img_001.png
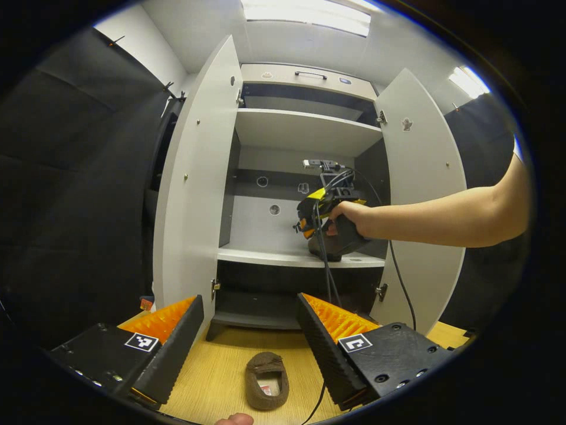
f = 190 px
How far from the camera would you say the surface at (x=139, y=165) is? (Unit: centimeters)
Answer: It's 69.0 centimeters away.
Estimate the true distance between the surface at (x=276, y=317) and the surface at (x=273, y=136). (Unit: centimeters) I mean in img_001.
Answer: They're about 66.1 centimeters apart.
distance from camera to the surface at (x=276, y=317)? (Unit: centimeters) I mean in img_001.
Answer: Its depth is about 44.7 centimeters.
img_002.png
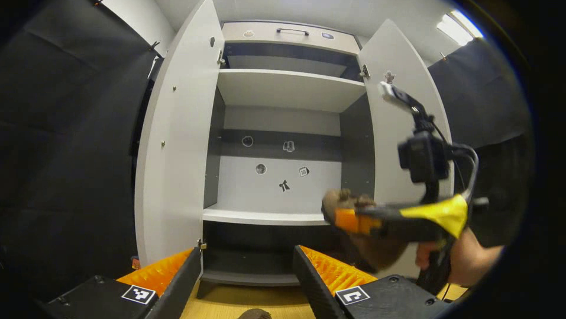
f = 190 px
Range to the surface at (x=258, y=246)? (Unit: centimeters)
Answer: Depth: 65.3 centimeters.
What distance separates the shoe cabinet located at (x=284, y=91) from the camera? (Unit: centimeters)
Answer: About 60.5 centimeters from the camera.
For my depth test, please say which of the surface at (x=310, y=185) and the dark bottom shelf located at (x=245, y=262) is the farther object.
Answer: That's the surface at (x=310, y=185).
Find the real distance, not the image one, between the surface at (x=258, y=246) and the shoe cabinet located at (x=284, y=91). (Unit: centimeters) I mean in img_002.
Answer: Around 65.0 centimeters.
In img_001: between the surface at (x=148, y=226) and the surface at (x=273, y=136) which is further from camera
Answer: The surface at (x=148, y=226), it's more distant.
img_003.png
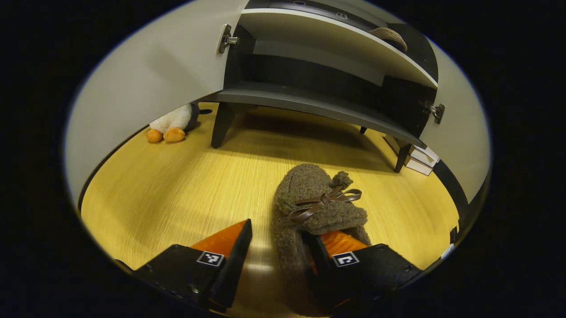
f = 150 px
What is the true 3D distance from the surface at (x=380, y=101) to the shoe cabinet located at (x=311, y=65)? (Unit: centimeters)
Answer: Approximately 29.3 centimeters.
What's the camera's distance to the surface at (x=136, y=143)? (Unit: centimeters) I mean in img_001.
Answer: Maybe 64.1 centimeters.
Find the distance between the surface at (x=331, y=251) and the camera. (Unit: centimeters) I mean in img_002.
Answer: It's roughly 62.9 centimeters from the lens.
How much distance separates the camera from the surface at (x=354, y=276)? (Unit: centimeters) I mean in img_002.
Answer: Roughly 8.9 centimeters from the viewpoint.
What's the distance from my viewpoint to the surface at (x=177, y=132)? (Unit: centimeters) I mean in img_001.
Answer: About 18.0 centimeters.
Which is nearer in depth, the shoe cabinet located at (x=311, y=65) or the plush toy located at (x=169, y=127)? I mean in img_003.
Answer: Looks like the plush toy.
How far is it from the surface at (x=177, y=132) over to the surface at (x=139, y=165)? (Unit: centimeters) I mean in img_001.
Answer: I'd say 77.5 centimeters.
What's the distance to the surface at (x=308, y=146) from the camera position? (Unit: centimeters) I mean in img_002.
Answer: That's 73.2 centimeters.
